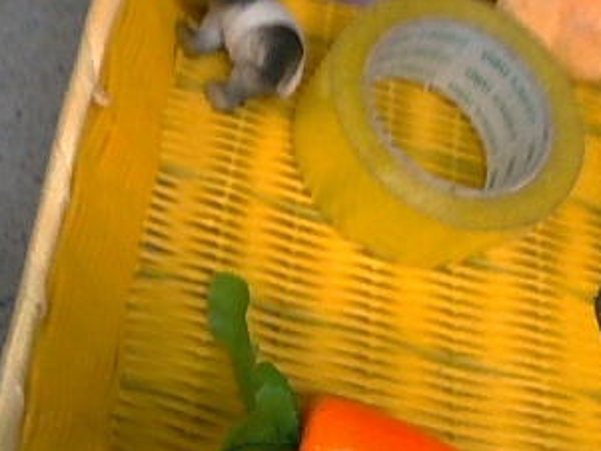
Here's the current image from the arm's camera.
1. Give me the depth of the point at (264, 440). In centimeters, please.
approx. 27.1 cm
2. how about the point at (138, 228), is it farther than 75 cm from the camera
no
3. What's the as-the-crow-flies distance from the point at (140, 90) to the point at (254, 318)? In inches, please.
approx. 3.9 in
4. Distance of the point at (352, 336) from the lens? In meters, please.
approx. 0.330 m
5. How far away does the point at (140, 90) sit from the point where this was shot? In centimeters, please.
approx. 30.7 cm
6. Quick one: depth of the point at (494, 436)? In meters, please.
approx. 0.336 m
